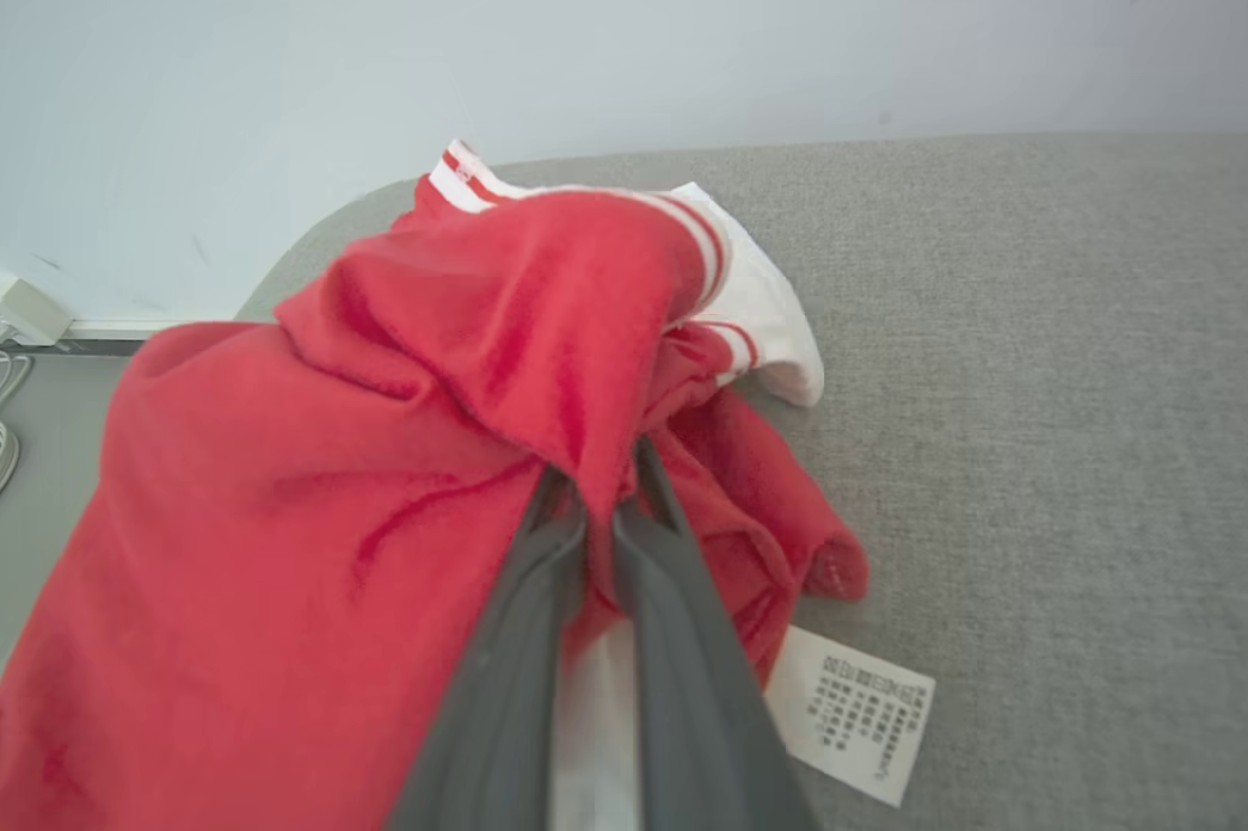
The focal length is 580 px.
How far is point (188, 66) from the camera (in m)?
0.38
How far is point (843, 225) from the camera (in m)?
0.18
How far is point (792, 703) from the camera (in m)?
0.12
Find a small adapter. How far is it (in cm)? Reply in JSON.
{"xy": [16, 309], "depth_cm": 68.6}
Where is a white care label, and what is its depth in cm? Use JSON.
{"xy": [856, 713], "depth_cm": 11.3}
